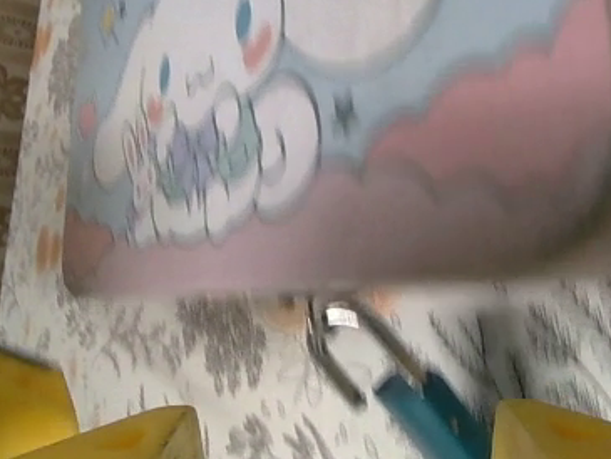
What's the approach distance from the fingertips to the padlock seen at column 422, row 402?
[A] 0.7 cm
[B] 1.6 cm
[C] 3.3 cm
[C] 3.3 cm
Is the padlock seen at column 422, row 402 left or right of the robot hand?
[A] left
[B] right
[B] right
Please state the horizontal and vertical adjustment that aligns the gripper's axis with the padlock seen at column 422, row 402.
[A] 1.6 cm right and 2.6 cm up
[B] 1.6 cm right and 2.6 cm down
[B] 1.6 cm right and 2.6 cm down
